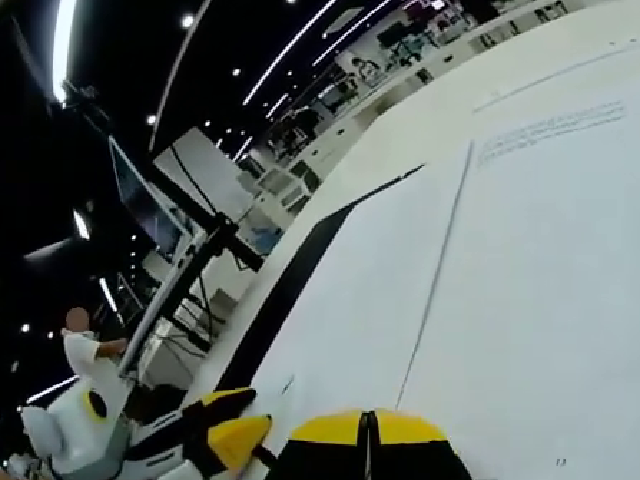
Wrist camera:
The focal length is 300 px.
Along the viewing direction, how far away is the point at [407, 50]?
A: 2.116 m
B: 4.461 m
B
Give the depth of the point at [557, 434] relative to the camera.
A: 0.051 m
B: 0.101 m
A
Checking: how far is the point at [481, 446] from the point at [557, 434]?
0.026 m
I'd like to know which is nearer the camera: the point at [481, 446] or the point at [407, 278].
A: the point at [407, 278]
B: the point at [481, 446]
B
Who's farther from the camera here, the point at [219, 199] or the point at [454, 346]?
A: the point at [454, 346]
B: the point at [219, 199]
B
